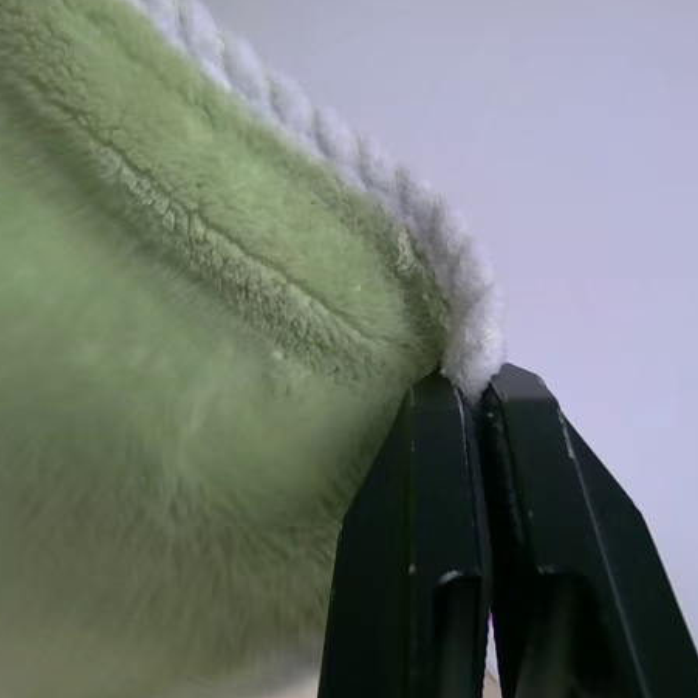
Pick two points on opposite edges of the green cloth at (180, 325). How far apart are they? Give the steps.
True size ≈ 10.1 cm
Endpoints: (180, 54), (180, 686)
Apparent size = 686 − 54 = 632 px
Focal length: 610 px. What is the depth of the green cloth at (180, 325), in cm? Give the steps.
Distance from the camera = focal length × true size / apparent size = 610 × 10.1 / 632 = 9.7 cm
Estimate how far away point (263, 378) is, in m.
0.098
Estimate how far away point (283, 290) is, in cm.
9.5
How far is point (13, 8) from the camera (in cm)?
8.8
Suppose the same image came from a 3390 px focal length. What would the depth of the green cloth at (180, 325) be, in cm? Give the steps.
Distance from the camera = focal length × true size / apparent size = 3390 × 10.1 / 632 = 54.2 cm
